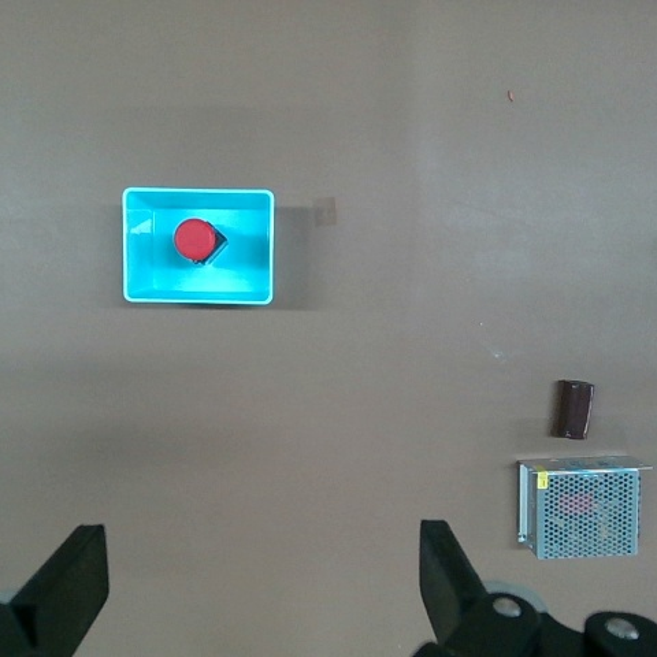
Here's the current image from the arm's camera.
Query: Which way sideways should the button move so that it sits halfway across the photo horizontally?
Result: right
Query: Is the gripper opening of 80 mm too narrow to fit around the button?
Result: no
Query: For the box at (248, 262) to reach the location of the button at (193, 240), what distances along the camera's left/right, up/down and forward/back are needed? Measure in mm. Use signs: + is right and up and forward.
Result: -43, 10, -80
